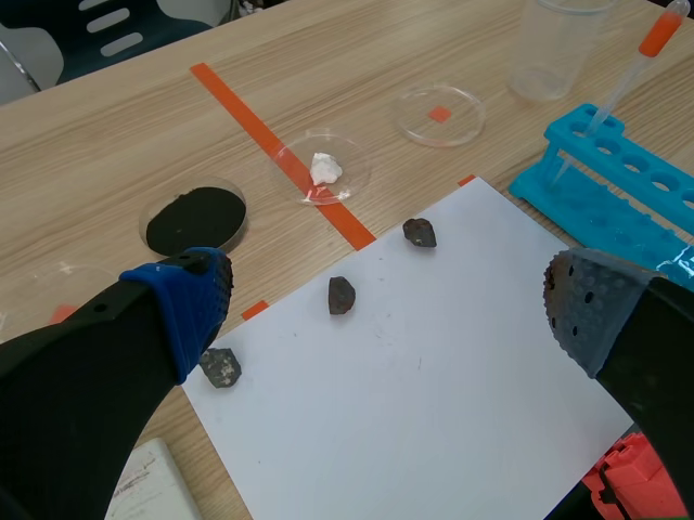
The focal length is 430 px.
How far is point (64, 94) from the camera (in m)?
0.456
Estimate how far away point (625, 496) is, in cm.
24.1
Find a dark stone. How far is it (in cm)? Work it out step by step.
Location: (341, 291)
Edges: (342, 277), (342, 313)
Span in pixels = 313 - 277 = 36 px
Actual span ≈ 2.5 cm
Distance from the camera = focal length × actual span / span in pixels = 430 × 2.5 / 36 = 29.9 cm
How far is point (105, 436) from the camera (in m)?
0.074
